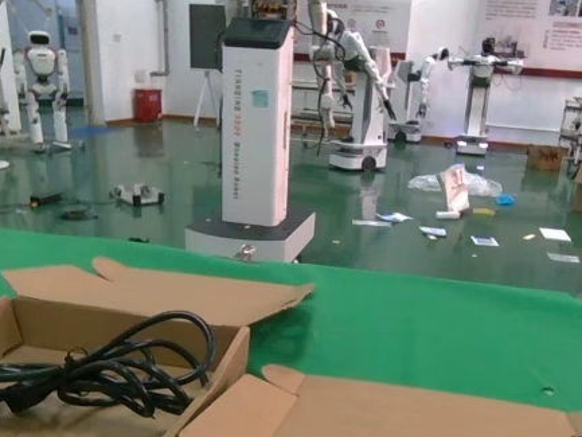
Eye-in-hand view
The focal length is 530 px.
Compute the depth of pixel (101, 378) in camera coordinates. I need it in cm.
Somewhere near 41cm.
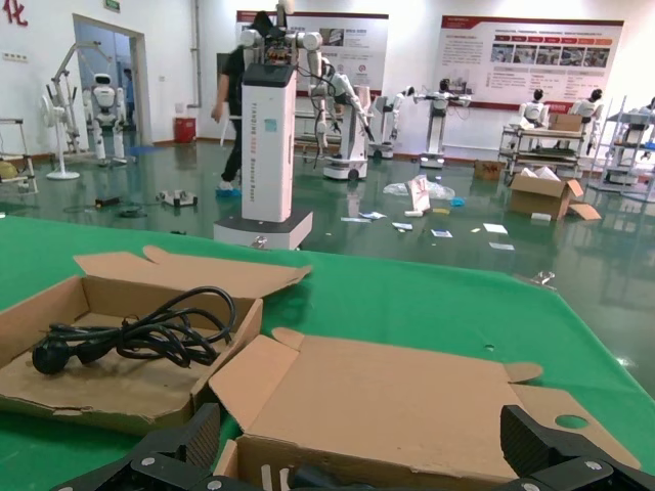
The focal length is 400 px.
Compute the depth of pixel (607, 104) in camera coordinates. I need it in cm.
Somewhere near 592cm.
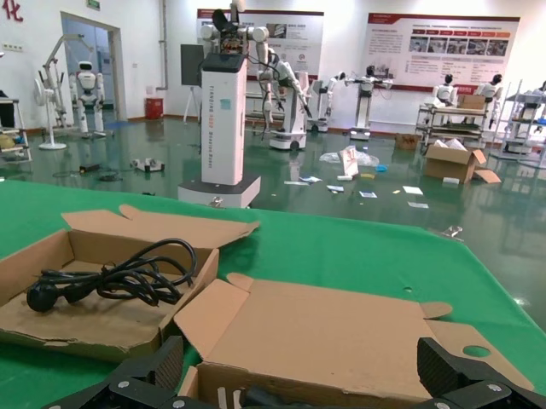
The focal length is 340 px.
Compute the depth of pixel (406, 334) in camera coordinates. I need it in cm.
Somewhere near 39cm.
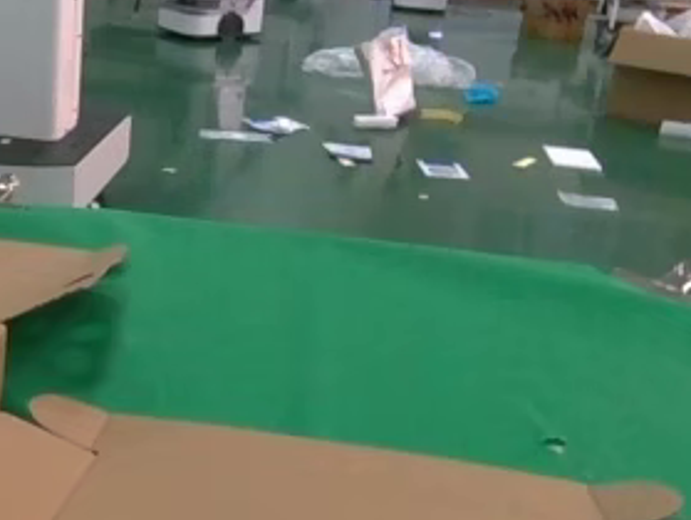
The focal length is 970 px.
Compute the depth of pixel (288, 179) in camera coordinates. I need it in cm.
Somewhere near 337cm.
